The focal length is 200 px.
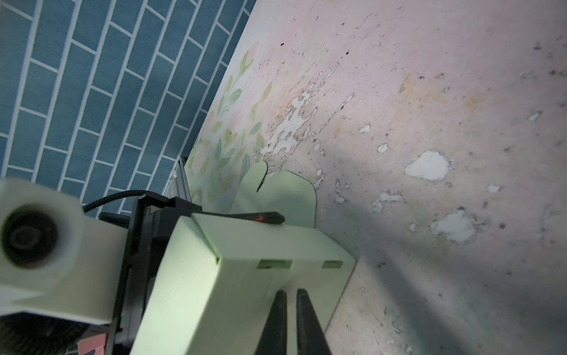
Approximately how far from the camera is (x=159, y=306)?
91mm

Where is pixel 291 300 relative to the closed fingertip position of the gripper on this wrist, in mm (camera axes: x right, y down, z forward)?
(3, 7, 12)

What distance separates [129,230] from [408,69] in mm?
226

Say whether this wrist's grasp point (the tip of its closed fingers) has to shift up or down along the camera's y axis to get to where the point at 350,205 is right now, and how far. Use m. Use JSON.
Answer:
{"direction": "up", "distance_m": 0.036}

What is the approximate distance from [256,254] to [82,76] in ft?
1.865

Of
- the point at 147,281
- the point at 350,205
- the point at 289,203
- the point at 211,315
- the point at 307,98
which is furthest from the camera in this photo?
the point at 307,98

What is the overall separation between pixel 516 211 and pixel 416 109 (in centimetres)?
7.6

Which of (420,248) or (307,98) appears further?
(307,98)

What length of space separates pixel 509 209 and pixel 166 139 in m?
0.632

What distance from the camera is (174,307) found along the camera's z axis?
8.4 centimetres

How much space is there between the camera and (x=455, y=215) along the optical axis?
0.353 ft

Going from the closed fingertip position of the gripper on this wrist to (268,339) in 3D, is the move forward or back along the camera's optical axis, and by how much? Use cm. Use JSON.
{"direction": "back", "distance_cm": 2.8}

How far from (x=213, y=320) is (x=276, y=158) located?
17.9 centimetres

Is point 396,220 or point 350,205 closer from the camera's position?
point 396,220

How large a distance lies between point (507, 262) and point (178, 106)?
2.018 ft

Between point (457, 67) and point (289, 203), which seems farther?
point (289, 203)

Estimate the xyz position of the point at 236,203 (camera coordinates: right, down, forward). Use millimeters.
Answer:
(-72, 23, 280)

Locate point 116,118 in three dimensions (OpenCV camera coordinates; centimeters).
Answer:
(-40.0, -14.6, 46.6)

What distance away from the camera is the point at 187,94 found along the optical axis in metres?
0.513

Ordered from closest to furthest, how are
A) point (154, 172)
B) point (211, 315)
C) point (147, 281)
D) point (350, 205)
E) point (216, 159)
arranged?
point (211, 315) → point (147, 281) → point (350, 205) → point (216, 159) → point (154, 172)

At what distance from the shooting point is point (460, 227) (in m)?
0.105

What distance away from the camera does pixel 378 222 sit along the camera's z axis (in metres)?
0.135

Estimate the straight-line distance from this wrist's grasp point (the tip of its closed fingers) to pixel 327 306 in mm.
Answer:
54

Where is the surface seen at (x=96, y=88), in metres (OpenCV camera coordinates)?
(-0.408, -0.195, 0.425)

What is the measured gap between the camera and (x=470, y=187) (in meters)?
0.106

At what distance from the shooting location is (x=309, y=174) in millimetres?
192

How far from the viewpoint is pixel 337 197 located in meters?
0.163
